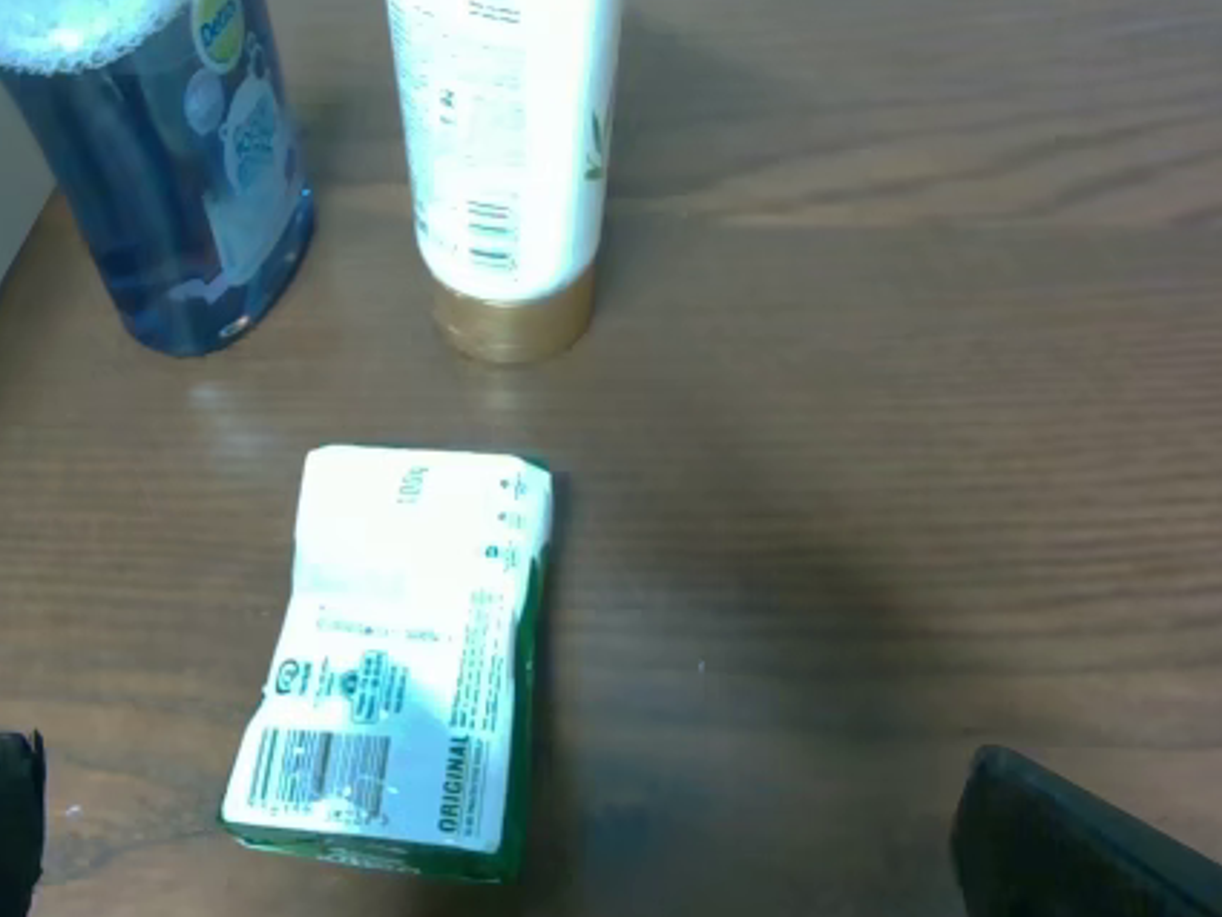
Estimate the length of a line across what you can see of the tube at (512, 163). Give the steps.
Physical size ~ 4.6 cm
Edge pixels: (409, 163), (605, 163)
Apparent size = 605 - 409 = 196 px
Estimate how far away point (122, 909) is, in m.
0.186
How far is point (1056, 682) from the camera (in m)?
0.206
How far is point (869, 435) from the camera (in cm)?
24.6
